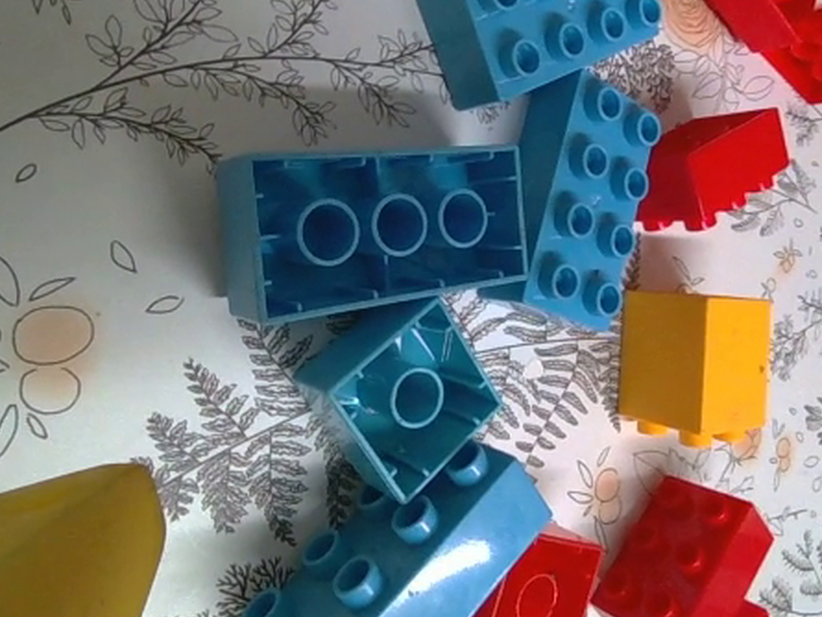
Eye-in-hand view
**Question:** Suppose the blue plastic brick seen at (x=516, y=23) stays put and the blue lego seen at (x=326, y=231) gets nudged away from it. Seen from the camera, does the blue lego seen at (x=326, y=231) slide right or left?
1) left 2) right
**Answer:** 1)

**Question:** For a viewer looking at a mirror reflection of this photo, which item sits on the right-hand side, the light blue brick seen at (x=399, y=385) or the orange-yellow brick seen at (x=691, y=348)?
1) the light blue brick 2) the orange-yellow brick
**Answer:** 1)

**Question:** Compared with the blue plastic brick seen at (x=516, y=23), does the orange-yellow brick seen at (x=691, y=348) have more room between it and the photo's bottom edge?
1) no 2) yes
**Answer:** 1)

**Question:** Placing a thin print of this photo face up on a lightbox and looking down, which side would the orange-yellow brick seen at (x=691, y=348) appear on: left or right?
1) left 2) right
**Answer:** 2)

**Question:** To make the blue lego seen at (x=326, y=231) bump the blue plastic brick seen at (x=516, y=23) by a sideways shove, should the shove go rightward or leftward, as the camera sees it?
1) leftward 2) rightward
**Answer:** 2)

